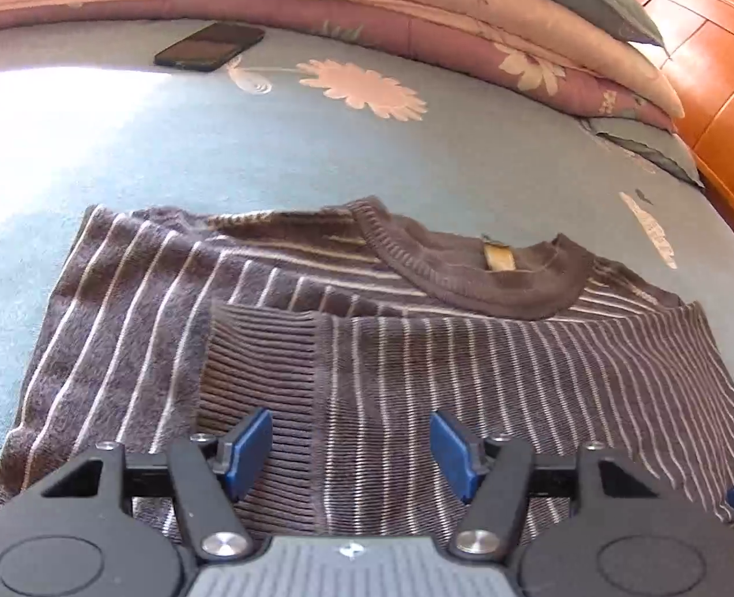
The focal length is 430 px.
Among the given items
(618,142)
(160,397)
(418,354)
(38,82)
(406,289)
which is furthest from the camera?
(618,142)

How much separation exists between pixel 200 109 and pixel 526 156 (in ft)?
1.157

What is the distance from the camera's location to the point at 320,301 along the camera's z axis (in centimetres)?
20.2

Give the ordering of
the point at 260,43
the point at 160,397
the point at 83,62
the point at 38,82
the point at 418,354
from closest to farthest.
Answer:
the point at 160,397, the point at 418,354, the point at 38,82, the point at 83,62, the point at 260,43

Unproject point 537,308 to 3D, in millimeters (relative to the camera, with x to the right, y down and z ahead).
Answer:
(112, 6, 269)

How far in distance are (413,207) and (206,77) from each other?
0.247 meters

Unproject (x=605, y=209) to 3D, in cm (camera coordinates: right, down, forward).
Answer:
(27.8, -10.6, 44.0)

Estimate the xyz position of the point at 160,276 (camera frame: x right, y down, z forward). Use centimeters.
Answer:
(-9.5, -1.1, 18.2)

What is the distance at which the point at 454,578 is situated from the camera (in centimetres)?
4.8

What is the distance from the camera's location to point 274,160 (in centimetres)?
29.1

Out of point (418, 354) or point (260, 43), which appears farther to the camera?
point (260, 43)

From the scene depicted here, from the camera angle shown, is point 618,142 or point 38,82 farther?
point 618,142

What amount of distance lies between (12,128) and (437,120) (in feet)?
1.368

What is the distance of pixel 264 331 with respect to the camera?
0.594ft

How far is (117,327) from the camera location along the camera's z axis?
160 millimetres

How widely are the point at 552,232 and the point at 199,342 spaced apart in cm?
30.9

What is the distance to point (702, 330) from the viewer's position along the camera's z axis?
326mm

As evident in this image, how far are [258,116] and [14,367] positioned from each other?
10.53 inches

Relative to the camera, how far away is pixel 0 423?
12.5 cm

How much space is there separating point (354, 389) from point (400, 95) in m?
0.387

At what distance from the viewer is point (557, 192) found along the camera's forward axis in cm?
41.9

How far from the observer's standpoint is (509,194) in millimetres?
374

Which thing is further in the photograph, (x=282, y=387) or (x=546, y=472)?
(x=282, y=387)
